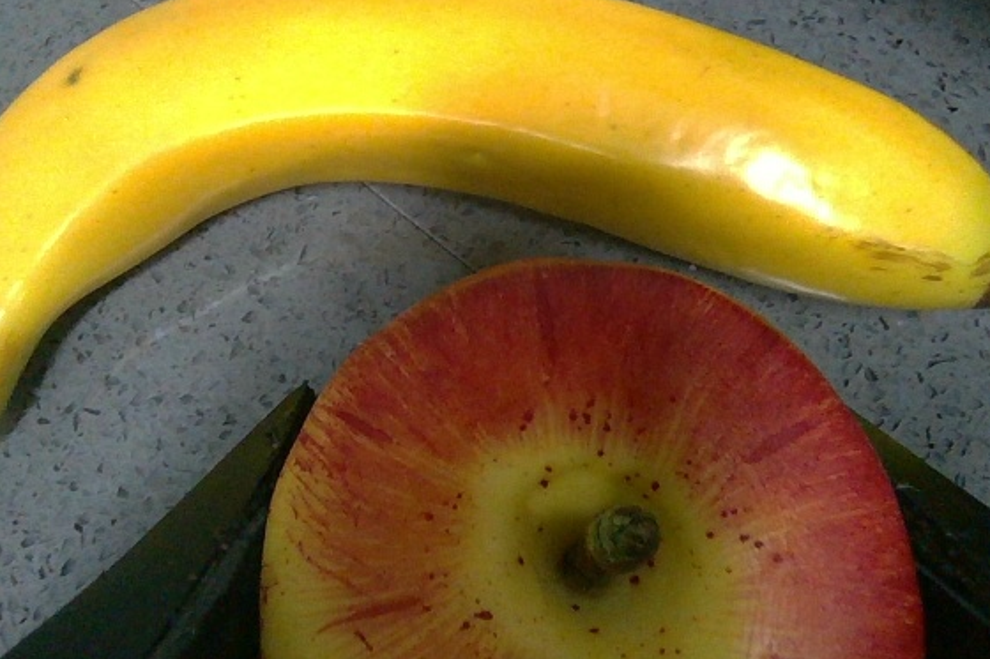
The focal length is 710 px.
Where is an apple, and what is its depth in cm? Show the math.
Location: (603, 484)
Opposite edges: (287, 461), (879, 461)
Span in the image = 879 - 287 = 592 px
Real span ≈ 5.6 cm
Depth = focal length × real span / span in the image = 710 × 5.6 / 592 = 6.7 cm
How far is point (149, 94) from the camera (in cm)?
12.5
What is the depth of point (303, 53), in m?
0.121
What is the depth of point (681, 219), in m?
0.115
